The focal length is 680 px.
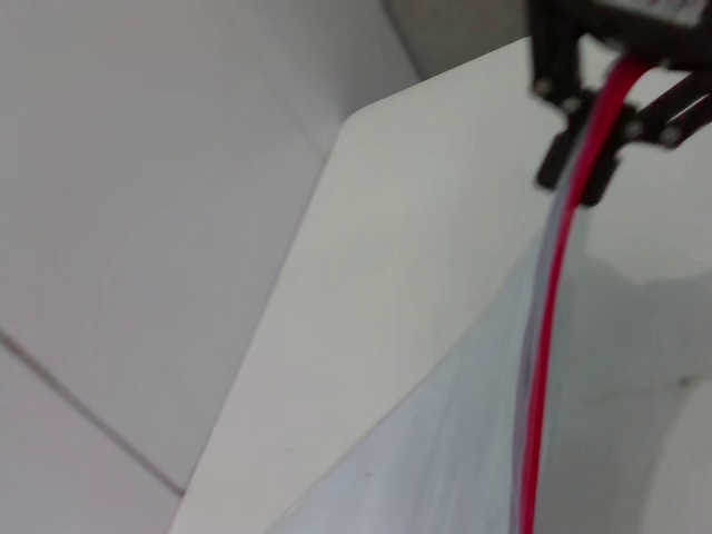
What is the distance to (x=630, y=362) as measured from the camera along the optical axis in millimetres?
341

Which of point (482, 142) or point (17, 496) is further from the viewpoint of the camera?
point (482, 142)

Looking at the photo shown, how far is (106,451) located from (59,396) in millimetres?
46

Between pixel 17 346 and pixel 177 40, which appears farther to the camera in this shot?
pixel 177 40

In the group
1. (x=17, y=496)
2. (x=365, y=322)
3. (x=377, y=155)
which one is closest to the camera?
(x=17, y=496)

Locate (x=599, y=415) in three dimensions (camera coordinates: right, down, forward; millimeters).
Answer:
(120, 70, 328)

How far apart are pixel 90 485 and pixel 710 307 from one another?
34.8 cm

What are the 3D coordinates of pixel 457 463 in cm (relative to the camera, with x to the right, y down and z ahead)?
(5.7, 10.0, 35.3)

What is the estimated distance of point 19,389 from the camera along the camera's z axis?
36.7 cm

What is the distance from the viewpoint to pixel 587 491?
0.993 feet

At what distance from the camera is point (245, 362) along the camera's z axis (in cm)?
53.2

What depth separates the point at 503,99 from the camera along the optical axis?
0.627 meters

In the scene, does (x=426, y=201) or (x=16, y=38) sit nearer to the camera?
(x=16, y=38)

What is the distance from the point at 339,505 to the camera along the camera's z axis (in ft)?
1.224

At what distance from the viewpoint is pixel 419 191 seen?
585mm

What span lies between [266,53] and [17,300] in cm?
37.9

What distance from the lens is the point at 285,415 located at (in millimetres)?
457

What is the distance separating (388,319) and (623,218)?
0.541 ft

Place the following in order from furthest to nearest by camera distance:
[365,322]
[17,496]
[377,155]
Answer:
[377,155] > [365,322] > [17,496]

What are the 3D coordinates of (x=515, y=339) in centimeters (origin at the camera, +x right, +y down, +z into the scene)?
(9.7, 4.1, 39.5)

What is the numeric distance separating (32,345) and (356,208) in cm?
32.1

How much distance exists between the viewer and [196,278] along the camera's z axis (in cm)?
50.9

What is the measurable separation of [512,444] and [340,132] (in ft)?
1.679
